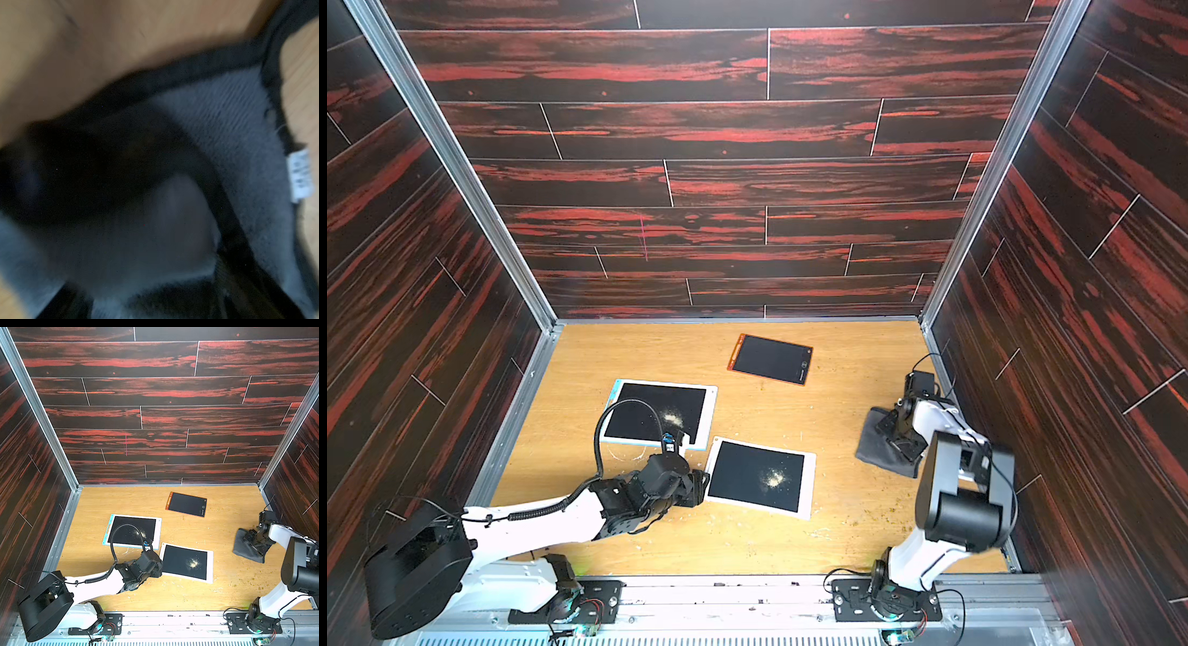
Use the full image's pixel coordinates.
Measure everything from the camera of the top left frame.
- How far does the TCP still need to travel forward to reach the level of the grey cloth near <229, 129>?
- 2.0 cm
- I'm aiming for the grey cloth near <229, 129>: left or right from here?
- right
